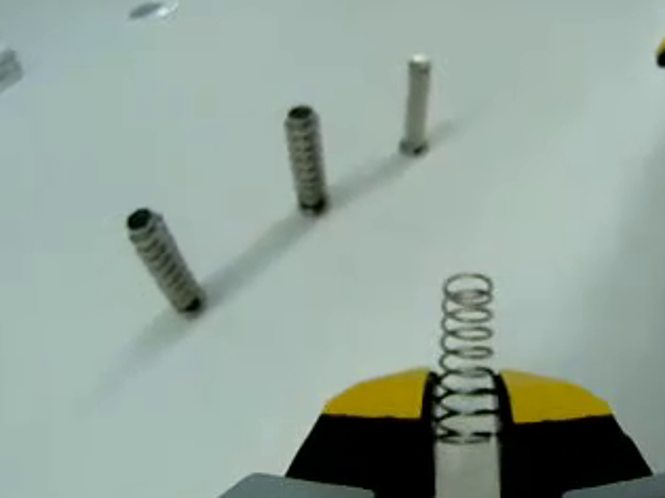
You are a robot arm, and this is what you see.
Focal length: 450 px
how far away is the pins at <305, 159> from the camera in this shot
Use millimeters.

197 mm.

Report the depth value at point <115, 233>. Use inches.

8.9 in.

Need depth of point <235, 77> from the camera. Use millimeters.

307 mm.

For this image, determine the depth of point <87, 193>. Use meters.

0.245 m.

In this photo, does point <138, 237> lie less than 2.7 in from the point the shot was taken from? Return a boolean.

False

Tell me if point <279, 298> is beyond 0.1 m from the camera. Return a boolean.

True

